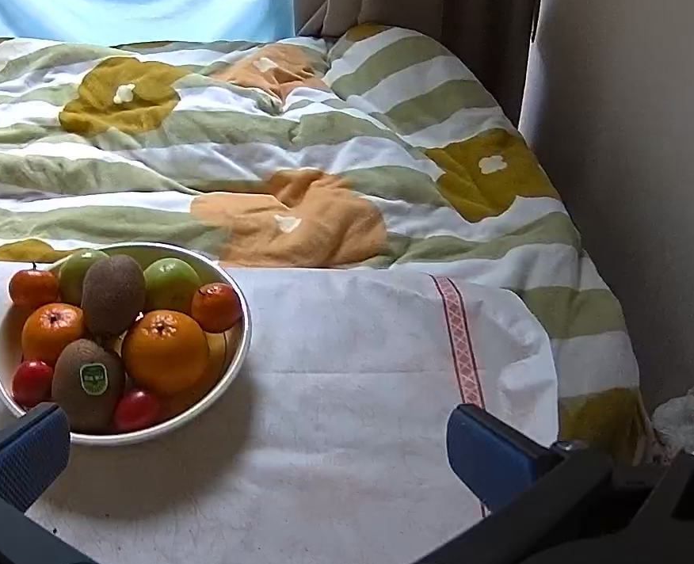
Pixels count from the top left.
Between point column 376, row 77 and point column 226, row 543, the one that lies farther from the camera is point column 376, row 77.
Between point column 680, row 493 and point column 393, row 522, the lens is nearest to point column 680, row 493.
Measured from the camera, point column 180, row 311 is 43.2 cm away.
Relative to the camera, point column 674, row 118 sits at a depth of 87.2 cm.
